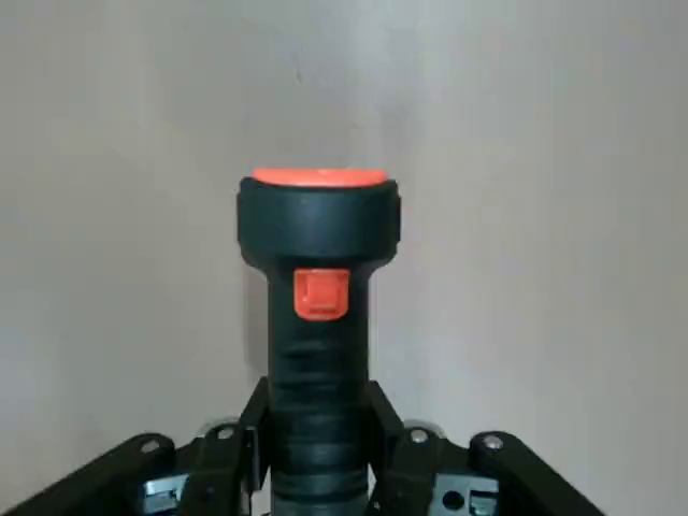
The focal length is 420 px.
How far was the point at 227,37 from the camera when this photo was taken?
0.716 ft

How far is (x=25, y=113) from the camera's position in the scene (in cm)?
23.1

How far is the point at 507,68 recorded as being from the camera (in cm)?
21.8

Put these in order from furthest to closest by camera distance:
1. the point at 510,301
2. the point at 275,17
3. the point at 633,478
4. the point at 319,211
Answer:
the point at 633,478
the point at 510,301
the point at 275,17
the point at 319,211

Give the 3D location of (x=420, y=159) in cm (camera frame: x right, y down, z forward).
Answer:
(4.1, -5.8, 23.1)

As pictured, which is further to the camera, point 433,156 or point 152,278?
point 152,278

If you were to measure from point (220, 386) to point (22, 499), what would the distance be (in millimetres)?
176

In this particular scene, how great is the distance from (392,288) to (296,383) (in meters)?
0.138

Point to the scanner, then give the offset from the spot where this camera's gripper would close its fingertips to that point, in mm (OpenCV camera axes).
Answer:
(319, 247), offset (2, -55, -49)

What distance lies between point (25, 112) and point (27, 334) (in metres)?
0.136

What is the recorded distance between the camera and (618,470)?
0.274 metres

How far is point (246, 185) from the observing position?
0.112m

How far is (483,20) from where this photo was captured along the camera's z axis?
0.698ft

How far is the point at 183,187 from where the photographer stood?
23.8 centimetres

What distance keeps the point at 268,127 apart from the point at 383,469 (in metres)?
0.191

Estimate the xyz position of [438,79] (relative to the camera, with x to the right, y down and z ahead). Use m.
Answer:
(0.049, -0.098, 0.220)

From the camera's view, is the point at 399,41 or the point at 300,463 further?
the point at 399,41

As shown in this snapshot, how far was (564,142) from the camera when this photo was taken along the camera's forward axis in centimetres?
22.6
